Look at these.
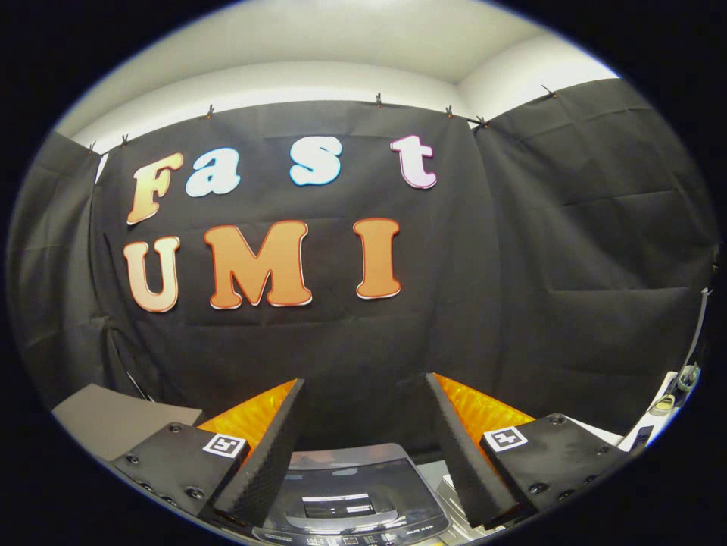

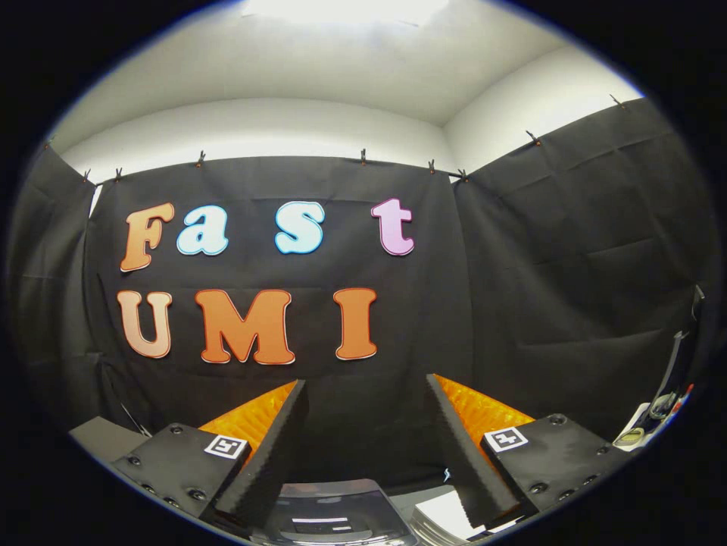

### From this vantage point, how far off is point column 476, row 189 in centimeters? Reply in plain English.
The camera is 126.2 cm from point column 476, row 189.

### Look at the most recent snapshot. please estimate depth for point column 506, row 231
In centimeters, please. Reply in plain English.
About 105.0 cm from the camera.

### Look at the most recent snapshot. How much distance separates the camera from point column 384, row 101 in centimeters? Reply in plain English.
About 179.0 cm from the camera.

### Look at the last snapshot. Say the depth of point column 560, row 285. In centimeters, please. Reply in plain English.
Its depth is about 77.9 cm.

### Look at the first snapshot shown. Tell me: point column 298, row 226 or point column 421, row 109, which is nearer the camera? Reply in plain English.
The closer one is point column 298, row 226.

